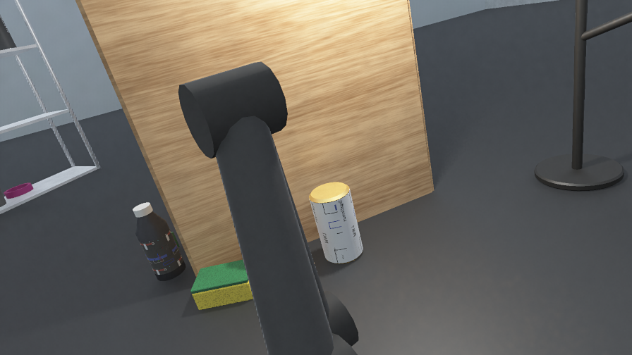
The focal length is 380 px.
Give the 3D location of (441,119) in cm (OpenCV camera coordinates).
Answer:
(38.5, -17.9, 118.3)

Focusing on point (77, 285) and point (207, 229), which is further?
point (77, 285)

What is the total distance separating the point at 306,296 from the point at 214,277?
0.419 m

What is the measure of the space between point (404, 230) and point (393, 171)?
120 mm

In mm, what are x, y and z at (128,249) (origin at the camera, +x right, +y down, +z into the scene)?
(-421, 163, 866)

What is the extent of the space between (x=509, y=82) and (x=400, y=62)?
911 millimetres

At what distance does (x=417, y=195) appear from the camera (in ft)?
2.522

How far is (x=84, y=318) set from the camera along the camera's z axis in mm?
661

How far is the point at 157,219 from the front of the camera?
2.256ft

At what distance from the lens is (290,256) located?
0.235 meters

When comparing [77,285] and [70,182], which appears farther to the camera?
[70,182]

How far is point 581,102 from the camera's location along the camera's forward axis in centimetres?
65.1

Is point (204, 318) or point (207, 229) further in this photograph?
point (207, 229)

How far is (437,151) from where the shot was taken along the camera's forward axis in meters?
0.961

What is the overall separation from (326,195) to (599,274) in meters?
0.369

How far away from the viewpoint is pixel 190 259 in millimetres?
652

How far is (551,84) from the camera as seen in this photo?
123.9cm

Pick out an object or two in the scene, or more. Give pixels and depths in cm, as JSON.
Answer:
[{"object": "bottle", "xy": [158, 244], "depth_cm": 68.3}, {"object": "sponge", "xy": [221, 285], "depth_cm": 58.8}, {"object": "can", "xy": [336, 222], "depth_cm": 59.5}]
